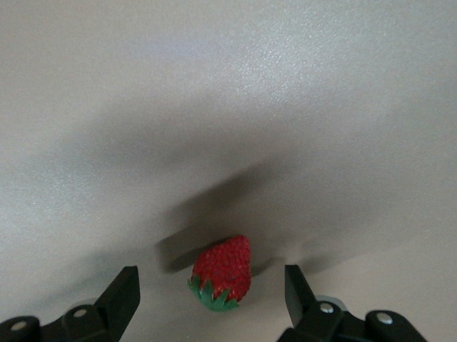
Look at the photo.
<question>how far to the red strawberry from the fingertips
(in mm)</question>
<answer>27 mm</answer>
